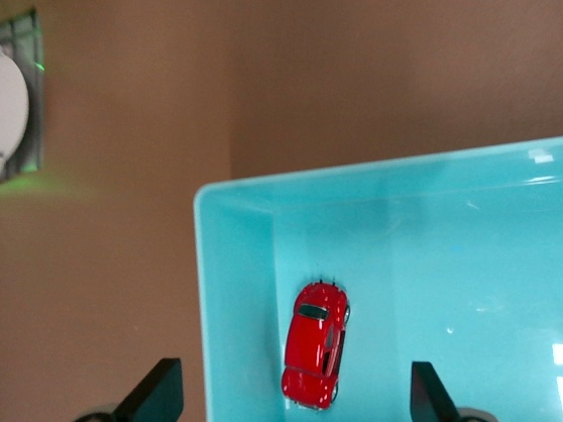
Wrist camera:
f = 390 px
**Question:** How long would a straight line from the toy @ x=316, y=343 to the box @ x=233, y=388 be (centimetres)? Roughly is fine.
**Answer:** Roughly 7 cm

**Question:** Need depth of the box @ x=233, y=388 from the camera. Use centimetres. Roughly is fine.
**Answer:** Roughly 28 cm

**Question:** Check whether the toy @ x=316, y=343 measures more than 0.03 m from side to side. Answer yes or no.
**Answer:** Yes

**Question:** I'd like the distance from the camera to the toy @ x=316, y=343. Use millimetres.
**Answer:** Roughly 306 mm

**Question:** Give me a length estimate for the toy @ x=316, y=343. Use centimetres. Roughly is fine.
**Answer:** Roughly 10 cm

